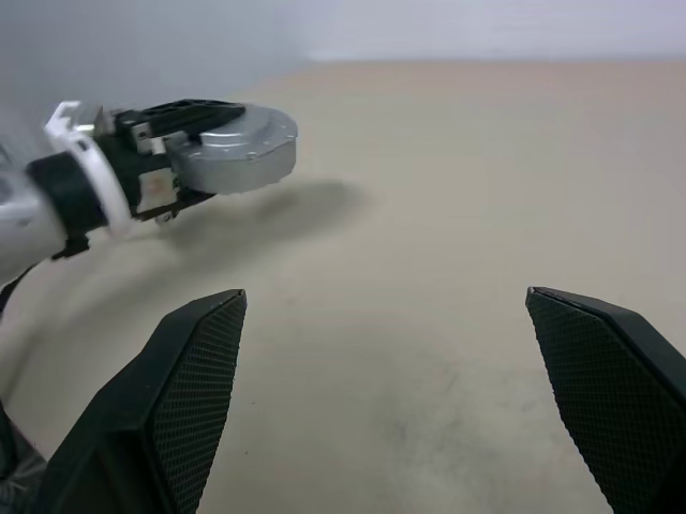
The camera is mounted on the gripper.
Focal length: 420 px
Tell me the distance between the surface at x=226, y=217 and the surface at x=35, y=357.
15.7 centimeters
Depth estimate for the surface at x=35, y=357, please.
24.9 centimeters
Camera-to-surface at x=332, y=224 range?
31.4 centimeters
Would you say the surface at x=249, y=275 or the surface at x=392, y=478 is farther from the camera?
the surface at x=249, y=275
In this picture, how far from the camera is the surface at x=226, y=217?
33.9 centimeters
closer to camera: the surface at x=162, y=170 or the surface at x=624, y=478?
the surface at x=624, y=478
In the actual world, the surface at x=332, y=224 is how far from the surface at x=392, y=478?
18.7 centimeters
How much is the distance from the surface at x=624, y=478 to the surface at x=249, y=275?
23.4 centimeters
